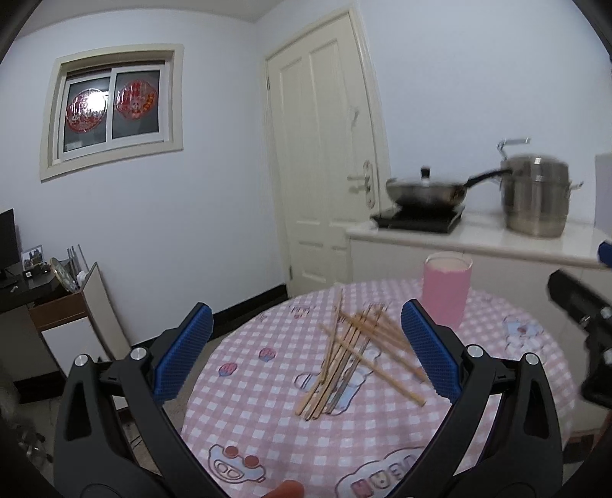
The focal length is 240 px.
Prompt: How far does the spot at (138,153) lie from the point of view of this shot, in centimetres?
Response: approximately 111.2 cm

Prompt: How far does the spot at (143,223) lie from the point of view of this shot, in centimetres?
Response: approximately 118.5 cm

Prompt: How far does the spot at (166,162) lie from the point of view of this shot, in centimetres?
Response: approximately 124.8 cm

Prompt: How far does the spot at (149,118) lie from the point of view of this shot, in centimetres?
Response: approximately 117.3 cm

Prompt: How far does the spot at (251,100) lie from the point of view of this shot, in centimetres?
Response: approximately 158.5 cm

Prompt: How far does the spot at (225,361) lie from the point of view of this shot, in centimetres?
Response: approximately 31.3 cm

